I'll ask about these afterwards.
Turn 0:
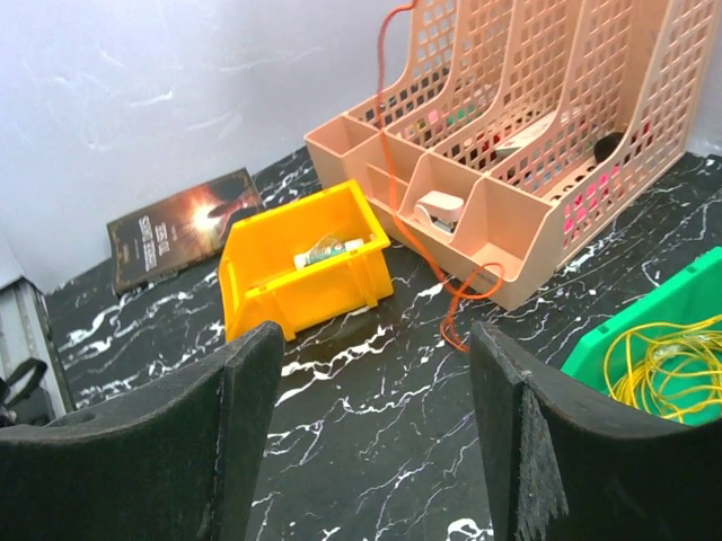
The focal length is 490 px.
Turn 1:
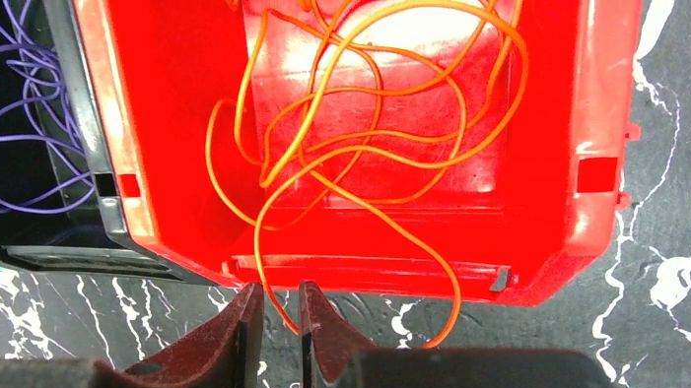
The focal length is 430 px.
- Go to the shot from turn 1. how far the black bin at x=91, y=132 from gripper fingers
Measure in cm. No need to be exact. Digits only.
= 8
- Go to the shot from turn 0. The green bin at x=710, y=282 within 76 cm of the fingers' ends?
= Yes
